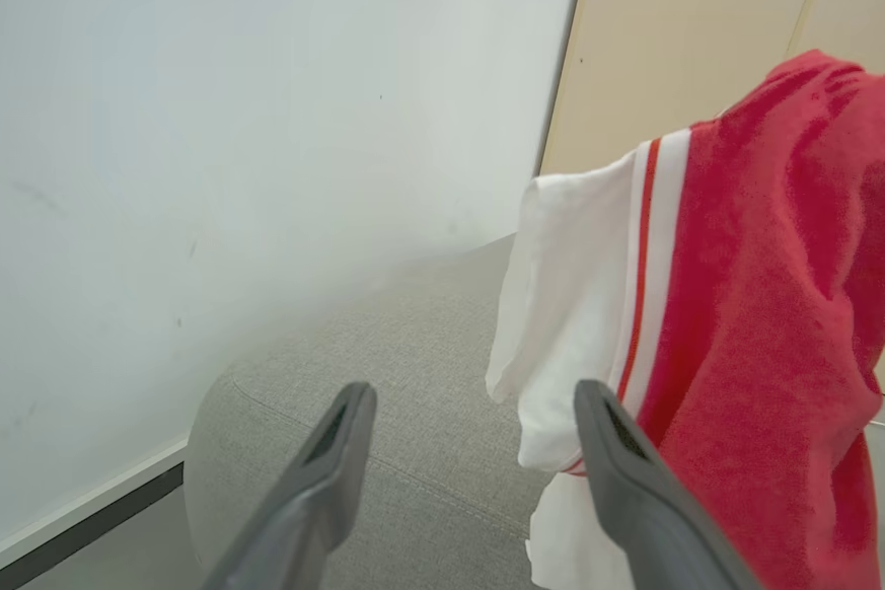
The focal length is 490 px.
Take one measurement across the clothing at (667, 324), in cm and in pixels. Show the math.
Actual size ≈ 13.7 cm
Opposite edges: (503, 289), (871, 369)
Size in the image = √((871 - 503)² + (369 - 289)²) = 377 px
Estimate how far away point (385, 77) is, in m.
0.809
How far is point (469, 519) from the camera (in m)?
0.349
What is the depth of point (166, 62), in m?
0.506
